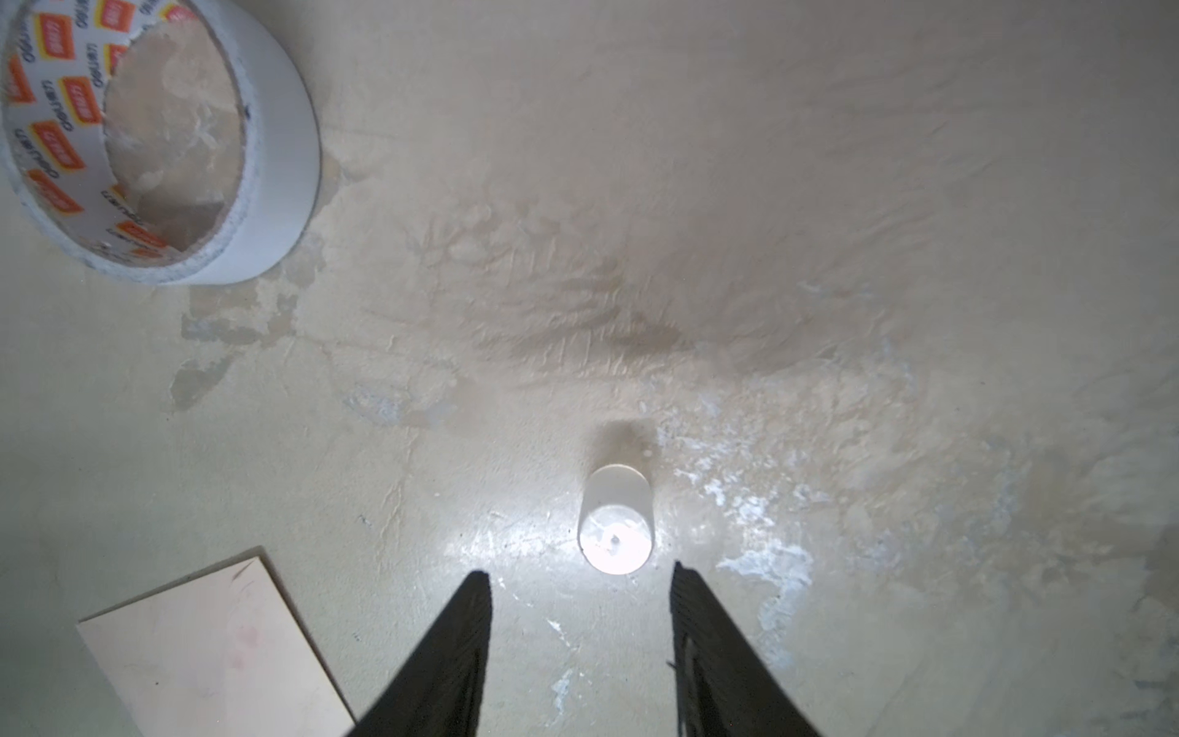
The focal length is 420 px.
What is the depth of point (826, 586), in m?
0.153
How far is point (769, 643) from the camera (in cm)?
15.9
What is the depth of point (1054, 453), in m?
0.136
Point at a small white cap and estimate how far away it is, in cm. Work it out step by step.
Position in the image: (616, 527)
Edges: (578, 519), (653, 519)
Apparent span = 653 − 578 = 75 px
Actual span ≈ 2.4 cm
Distance = focal length × actual span ÷ apparent span = 420 × 2.4 ÷ 75 = 13.4 cm
